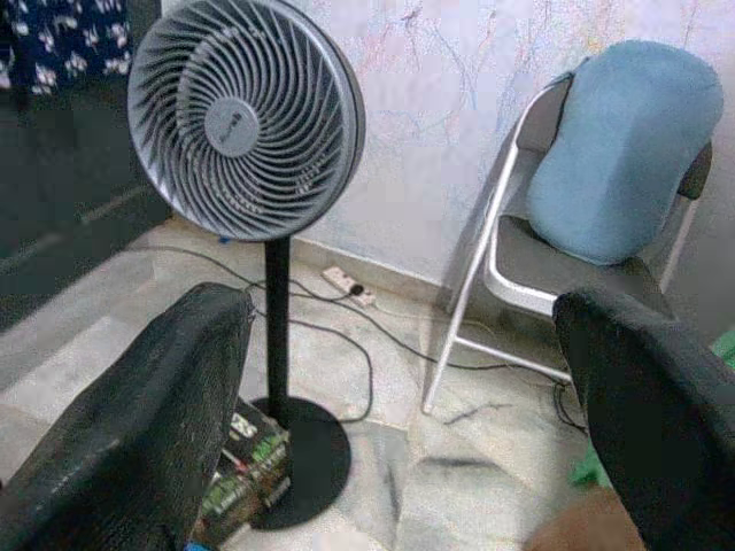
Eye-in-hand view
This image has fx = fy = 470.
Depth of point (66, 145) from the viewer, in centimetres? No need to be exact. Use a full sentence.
Point (66, 145) has a depth from the camera of 103 centimetres.

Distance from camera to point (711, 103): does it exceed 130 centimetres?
No.

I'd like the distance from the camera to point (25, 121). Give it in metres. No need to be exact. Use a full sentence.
Looking through the camera, point (25, 121) is about 0.93 metres away.

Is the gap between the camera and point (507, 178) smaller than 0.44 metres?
No.

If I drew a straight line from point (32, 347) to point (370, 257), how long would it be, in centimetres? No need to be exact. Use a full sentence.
The distance of point (32, 347) from point (370, 257) is about 84 centimetres.

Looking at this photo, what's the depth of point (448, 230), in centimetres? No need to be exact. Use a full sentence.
The distance between the lens and point (448, 230) is 126 centimetres.

